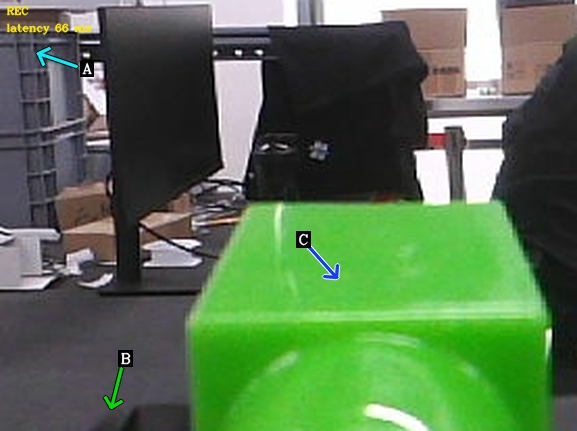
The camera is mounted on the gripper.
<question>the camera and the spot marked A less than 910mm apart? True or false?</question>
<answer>false</answer>
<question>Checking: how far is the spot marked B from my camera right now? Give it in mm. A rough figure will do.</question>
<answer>1117</answer>
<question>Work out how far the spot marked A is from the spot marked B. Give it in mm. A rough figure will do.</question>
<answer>1070</answer>
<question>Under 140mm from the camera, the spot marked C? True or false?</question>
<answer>true</answer>
